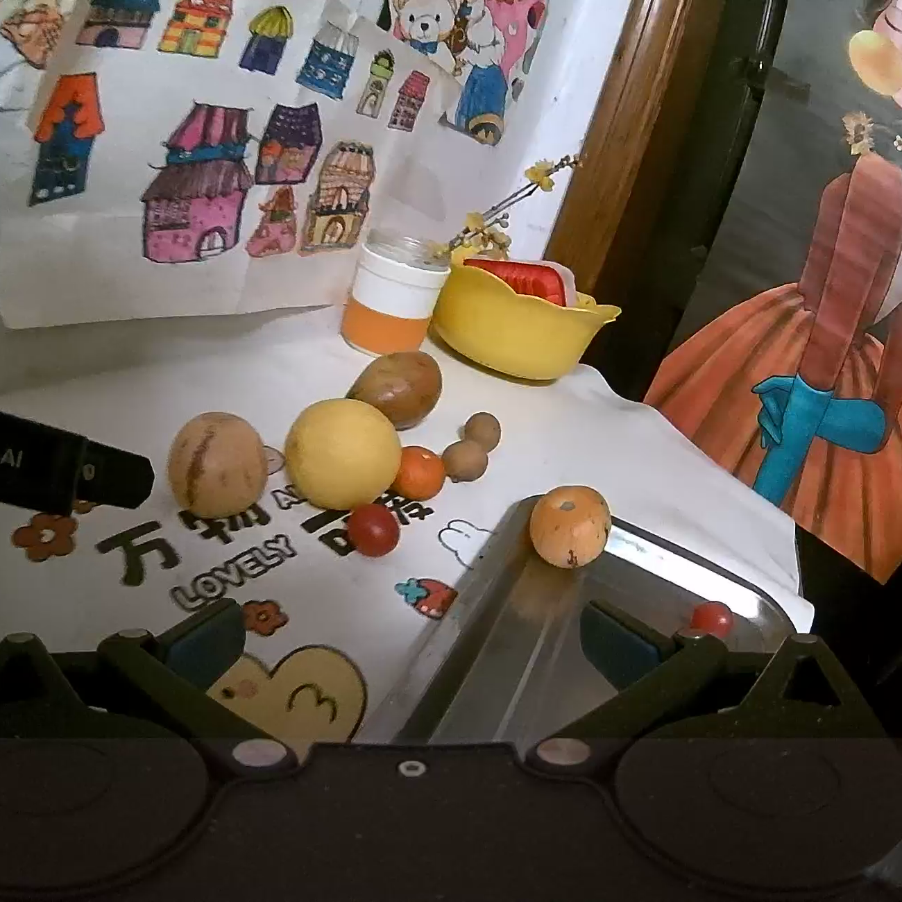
(1) Based on the image, is the small red tomato seen at (373, 527) less than 5 cm across?
Solution: Yes
(2) In the image, to move the small red tomato seen at (373, 527) to the metal tray seen at (501, 671), is the direction down or up?
Solution: Down
(3) Down or up in the picture: which way must the metal tray seen at (501, 671) go to end up at the small orange seen at (420, 477)?
Solution: Up
